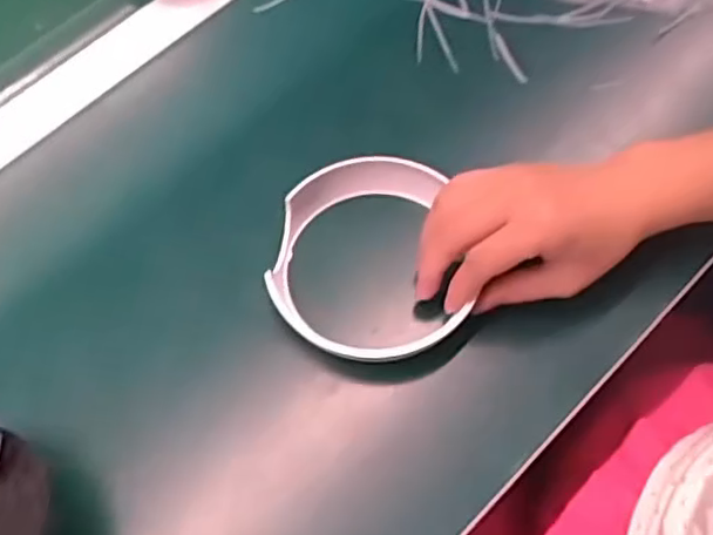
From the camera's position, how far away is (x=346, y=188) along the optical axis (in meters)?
0.438

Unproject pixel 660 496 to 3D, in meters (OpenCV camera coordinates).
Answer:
(0.176, 0.133, 0.438)

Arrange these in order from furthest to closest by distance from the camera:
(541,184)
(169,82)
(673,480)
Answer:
(169,82)
(673,480)
(541,184)

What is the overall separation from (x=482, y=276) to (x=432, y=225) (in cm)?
3.7

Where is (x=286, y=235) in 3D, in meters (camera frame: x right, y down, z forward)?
(-0.040, -0.018, 0.429)

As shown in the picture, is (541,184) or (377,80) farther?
(377,80)

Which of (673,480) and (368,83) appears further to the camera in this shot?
(368,83)

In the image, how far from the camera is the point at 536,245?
365mm

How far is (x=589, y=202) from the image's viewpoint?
0.370 metres

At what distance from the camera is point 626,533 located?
44.2cm

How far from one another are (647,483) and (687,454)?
0.029m

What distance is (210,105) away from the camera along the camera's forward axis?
0.508m

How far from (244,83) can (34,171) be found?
147 mm

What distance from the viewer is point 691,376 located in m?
0.511

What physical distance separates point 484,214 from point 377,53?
201mm

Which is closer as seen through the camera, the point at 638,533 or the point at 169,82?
the point at 638,533

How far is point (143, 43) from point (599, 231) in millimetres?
343

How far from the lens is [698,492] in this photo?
41.4 cm

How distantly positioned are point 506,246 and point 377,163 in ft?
0.330

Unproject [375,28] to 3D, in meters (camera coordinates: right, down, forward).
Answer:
(0.013, -0.166, 0.525)

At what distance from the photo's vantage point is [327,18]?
521mm

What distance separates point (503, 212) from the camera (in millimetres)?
372

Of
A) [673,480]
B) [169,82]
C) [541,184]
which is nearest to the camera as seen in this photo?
[541,184]
